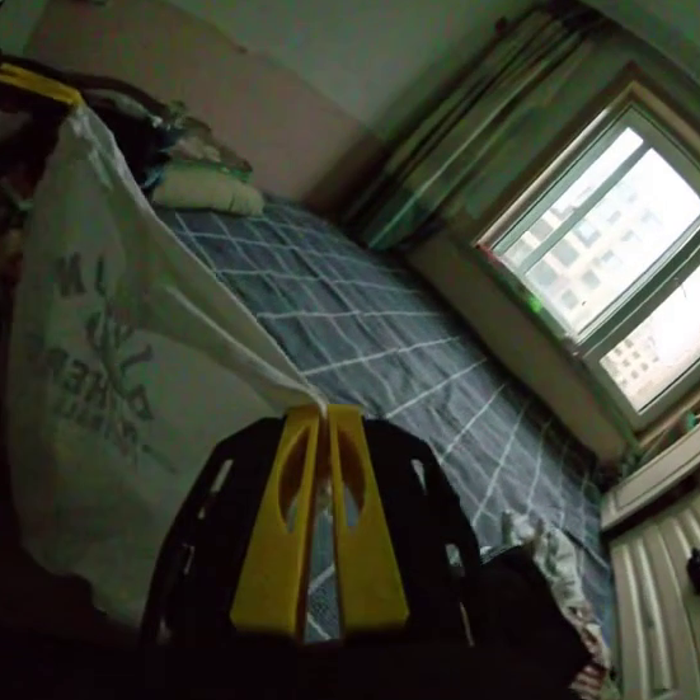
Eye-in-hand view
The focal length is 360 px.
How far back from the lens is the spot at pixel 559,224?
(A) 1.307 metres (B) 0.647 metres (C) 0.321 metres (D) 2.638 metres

D

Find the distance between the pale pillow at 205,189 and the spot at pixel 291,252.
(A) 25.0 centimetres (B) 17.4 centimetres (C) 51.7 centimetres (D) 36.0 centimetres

C

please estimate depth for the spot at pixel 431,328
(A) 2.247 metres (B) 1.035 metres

A

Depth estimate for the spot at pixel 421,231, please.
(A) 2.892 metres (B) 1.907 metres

A

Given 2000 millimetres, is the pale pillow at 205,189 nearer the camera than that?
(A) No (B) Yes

B

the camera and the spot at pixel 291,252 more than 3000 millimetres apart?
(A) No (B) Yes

A

